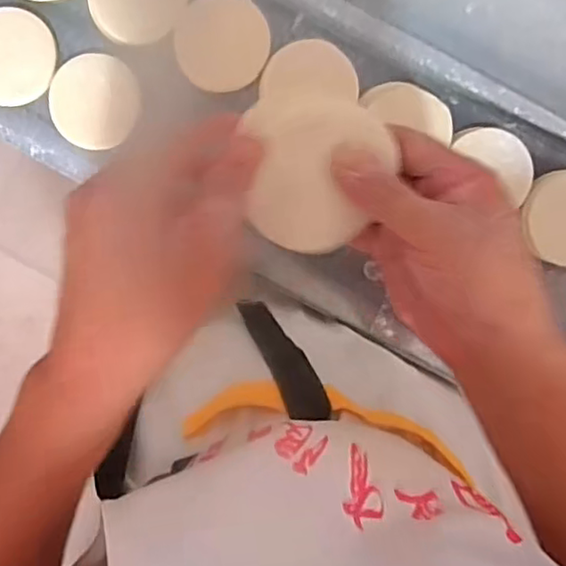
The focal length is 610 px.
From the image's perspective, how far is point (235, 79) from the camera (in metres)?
0.554

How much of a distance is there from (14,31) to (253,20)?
221 millimetres

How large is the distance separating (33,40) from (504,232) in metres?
0.425

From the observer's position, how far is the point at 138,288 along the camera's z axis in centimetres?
27.5

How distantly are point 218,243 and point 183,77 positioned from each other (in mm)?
315

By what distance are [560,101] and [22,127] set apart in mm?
541

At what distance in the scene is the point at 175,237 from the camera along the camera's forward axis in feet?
0.910

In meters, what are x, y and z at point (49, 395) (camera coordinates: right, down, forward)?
(-0.108, 0.050, 0.276)

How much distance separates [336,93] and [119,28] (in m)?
0.210

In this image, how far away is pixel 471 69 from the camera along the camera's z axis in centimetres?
62.2

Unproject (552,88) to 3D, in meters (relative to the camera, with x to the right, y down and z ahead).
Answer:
(0.264, -0.202, 0.651)

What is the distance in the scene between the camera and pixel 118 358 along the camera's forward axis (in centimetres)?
27.4

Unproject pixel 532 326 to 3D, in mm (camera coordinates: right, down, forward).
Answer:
(119, 17, 338)

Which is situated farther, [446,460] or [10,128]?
[10,128]

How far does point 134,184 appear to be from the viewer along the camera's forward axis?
0.283 meters

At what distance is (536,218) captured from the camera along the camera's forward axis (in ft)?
2.079

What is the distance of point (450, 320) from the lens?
0.351 meters

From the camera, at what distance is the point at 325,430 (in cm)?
35.5

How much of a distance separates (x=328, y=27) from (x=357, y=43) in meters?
0.032
